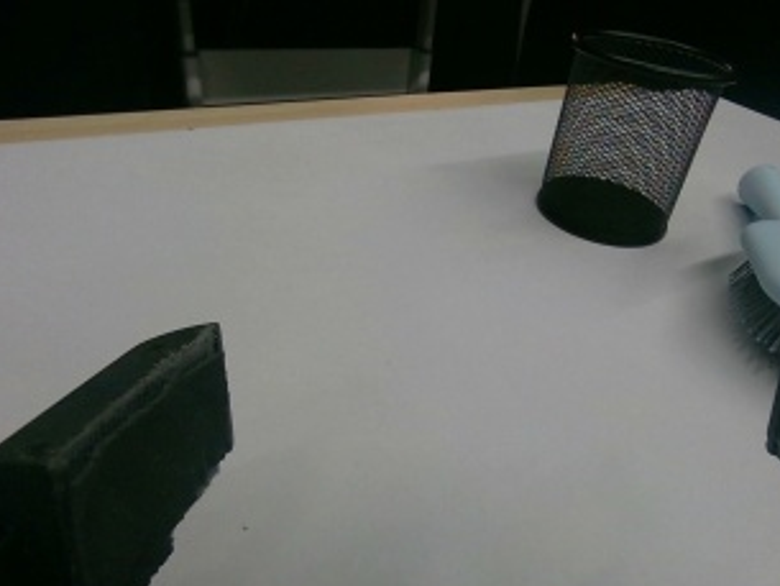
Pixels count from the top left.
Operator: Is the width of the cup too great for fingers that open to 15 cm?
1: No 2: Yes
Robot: 1
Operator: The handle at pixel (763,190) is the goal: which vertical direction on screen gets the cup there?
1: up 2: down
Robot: 2
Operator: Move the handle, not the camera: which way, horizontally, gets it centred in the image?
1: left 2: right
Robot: 1
